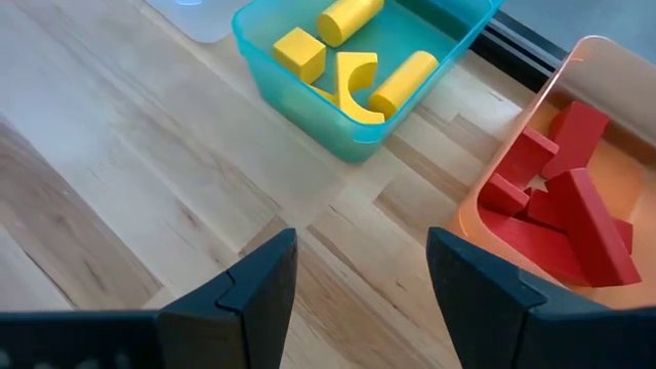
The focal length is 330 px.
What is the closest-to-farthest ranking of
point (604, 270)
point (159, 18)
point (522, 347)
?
point (522, 347)
point (604, 270)
point (159, 18)

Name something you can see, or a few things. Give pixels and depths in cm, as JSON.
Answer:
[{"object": "green bin", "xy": [306, 108], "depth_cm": 22.2}, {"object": "orange bin", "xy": [492, 205], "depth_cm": 23.3}]

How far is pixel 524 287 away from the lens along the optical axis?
6.6 cm

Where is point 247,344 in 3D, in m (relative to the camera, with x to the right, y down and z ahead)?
(-0.016, 0.030, 0.062)

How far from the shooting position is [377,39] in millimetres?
305

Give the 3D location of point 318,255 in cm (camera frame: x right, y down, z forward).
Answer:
(-1.1, 4.8, 22.9)

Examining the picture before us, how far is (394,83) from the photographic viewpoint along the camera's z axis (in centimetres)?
25.0

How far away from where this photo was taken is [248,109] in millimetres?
268

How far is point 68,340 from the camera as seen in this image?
0.119ft

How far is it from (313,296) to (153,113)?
0.610 ft

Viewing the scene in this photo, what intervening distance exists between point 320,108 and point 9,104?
24.1 centimetres

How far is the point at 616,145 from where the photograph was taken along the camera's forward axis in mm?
276

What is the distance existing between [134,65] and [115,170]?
97 millimetres

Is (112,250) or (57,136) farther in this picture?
(57,136)

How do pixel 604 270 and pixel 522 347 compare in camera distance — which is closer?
pixel 522 347

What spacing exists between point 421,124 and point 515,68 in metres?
0.10

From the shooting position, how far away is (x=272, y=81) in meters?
0.23

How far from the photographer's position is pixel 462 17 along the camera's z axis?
0.29 m
